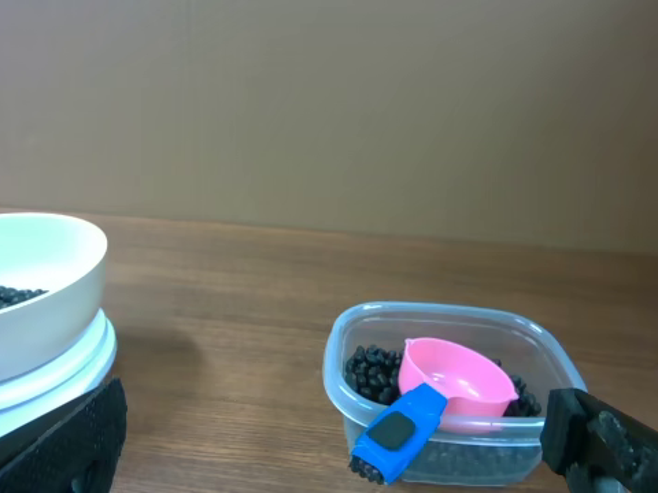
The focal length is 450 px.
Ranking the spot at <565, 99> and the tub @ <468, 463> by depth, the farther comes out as the spot at <565, 99>.
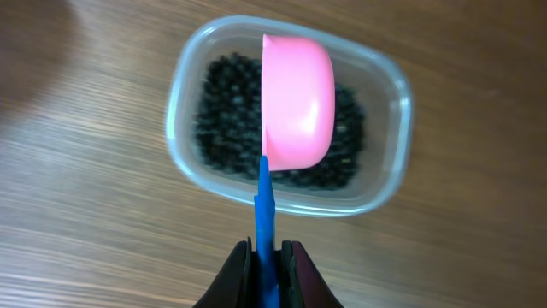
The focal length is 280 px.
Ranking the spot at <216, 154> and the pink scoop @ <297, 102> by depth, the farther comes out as the spot at <216, 154>.
